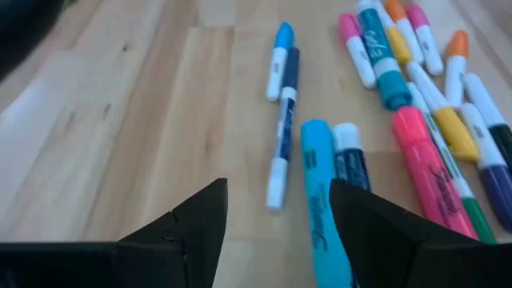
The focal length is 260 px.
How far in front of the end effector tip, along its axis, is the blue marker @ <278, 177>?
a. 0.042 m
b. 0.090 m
a. 0.042 m
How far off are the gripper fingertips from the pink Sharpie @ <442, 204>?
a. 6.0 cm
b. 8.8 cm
b. 8.8 cm
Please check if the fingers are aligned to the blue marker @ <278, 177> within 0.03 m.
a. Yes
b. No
a. Yes
